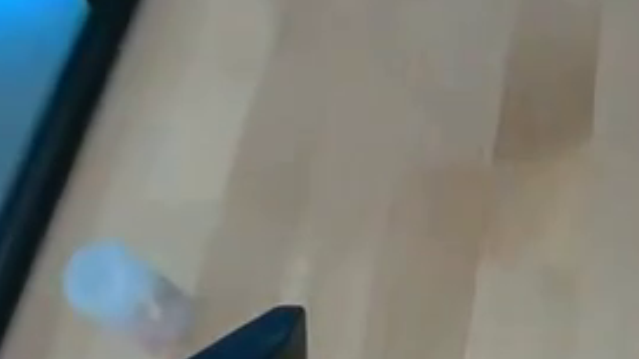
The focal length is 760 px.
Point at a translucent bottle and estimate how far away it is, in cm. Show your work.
Position in the image: (116, 289)
Opposite edges: (108, 327), (148, 266)
Apparent size = √((148 − 108)² + (327 − 266)²) = 73 px
Real size ≈ 3.2 cm
Depth = focal length × real size / apparent size = 760 × 3.2 / 73 = 33.3 cm
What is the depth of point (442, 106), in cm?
41.0
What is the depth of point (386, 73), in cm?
42.7
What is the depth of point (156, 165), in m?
0.429
